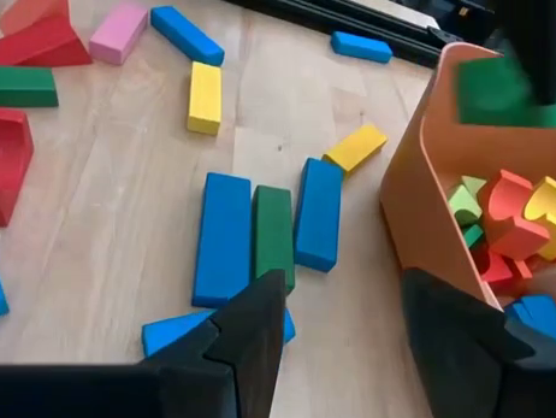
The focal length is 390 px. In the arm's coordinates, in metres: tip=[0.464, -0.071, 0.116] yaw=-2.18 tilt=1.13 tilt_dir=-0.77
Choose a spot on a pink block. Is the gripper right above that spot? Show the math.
Pink block: at (116, 36)
Going straight down, the gripper lands at: (250, 411)
Gap right in the picture ≈ -0.143 m
Gap up in the picture ≈ 0.255 m
Picture right, in the arm's axes = (cos(yaw), sin(yaw)) = (cos(-2.18), sin(-2.18)) = (-0.572, -0.820)
Picture up, in the arm's axes = (-sin(yaw), cos(yaw)) = (0.820, -0.572)
Move = gap right × picture right + gap up × picture up = -0.143 × (-0.572, -0.820) + 0.255 × (0.820, -0.572) = (0.291, -0.029) m
Target = tip + move = (0.464, -0.071) + (0.291, -0.029) = (0.755, -0.100) m
Length of the move = √(0.291² + (-0.029)²) = 0.292 m
Lined up (within 0.02 m)? 0.292 ≥ 0.02, so no
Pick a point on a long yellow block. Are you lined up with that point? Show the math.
Long yellow block: at (203, 118)
Going straight down, the gripper lands at: (250, 411)
Gap right in the picture ≈ -0.060 m
Gap up in the picture ≈ 0.190 m
Picture right, in the arm's axes = (cos(yaw), sin(yaw)) = (cos(-2.18), sin(-2.18)) = (-0.572, -0.820)
Picture up, in the arm's axes = (-sin(yaw), cos(yaw)) = (0.820, -0.572)
Move = gap right × picture right + gap up × picture up = -0.060 × (-0.572, -0.820) + 0.190 × (0.820, -0.572) = (0.190, -0.059) m
Target = tip + move = (0.464, -0.071) + (0.190, -0.059) = (0.654, -0.130) m
Length of the move = √(0.190² + (-0.059)²) = 0.199 m
Lined up (within 0.02 m)? 0.199 ≥ 0.02, so no
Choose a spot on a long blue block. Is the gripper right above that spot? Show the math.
Long blue block: at (352, 46)
Going straight down, the gripper lands at: (250, 411)
Gap right in the picture ≈ 0.073 m
Gap up in the picture ≈ 0.392 m
Picture right, in the arm's axes = (cos(yaw), sin(yaw)) = (cos(-2.18), sin(-2.18)) = (-0.572, -0.820)
Picture up, in the arm's axes = (-sin(yaw), cos(yaw)) = (0.820, -0.572)
Move = gap right × picture right + gap up × picture up = 0.073 × (-0.572, -0.820) + 0.392 × (0.820, -0.572) = (0.280, -0.284) m
Target = tip + move = (0.464, -0.071) + (0.280, -0.284) = (0.744, -0.355) m
Length of the move = √(0.280² + (-0.284)²) = 0.399 m
Lined up (within 0.02 m)? 0.399 ≥ 0.02, so no
